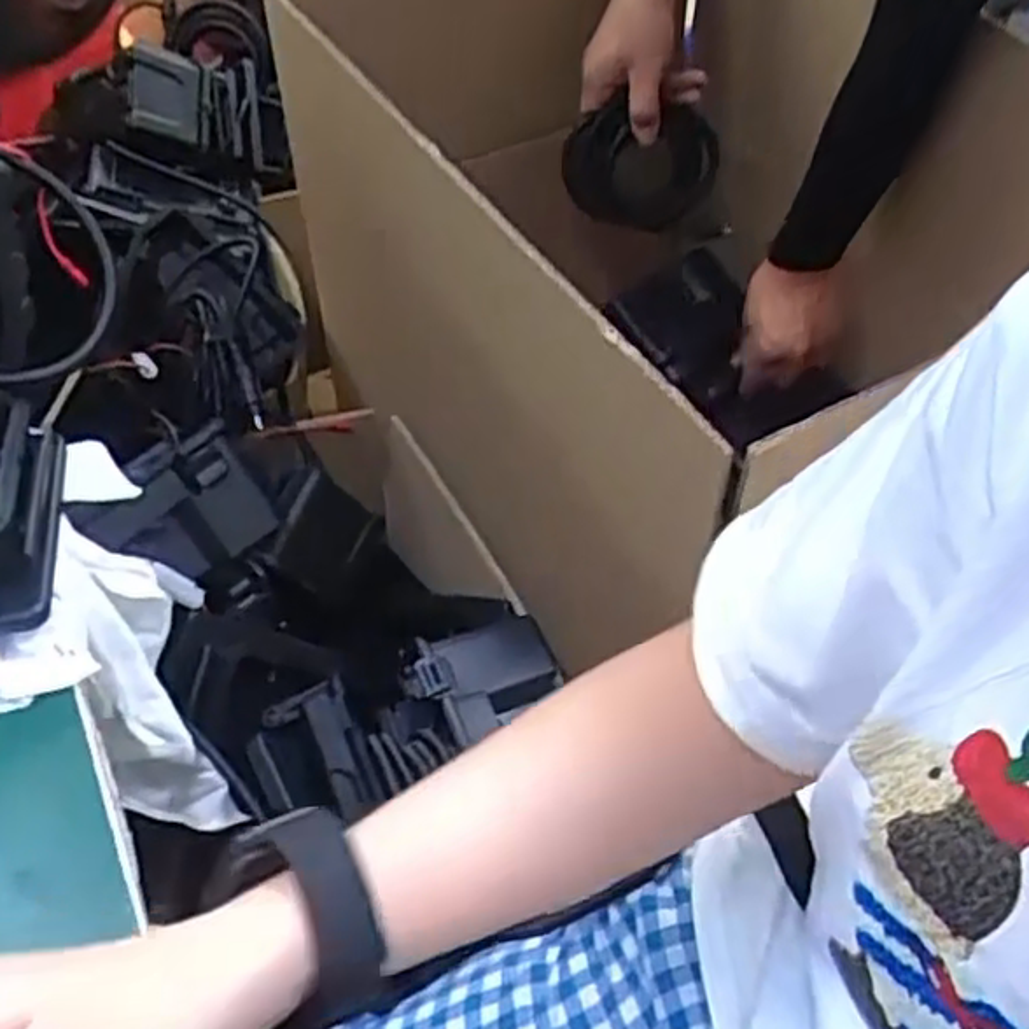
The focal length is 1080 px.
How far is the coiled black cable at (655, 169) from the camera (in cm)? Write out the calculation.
Endpoints: (561, 159), (719, 159)
Real size ~ 14.5 cm
Size in pixels = 719 - 561 = 158 px
Depth = focal length * real size / size in pixels = 1080 * 14.5 / 158 = 99.1 cm
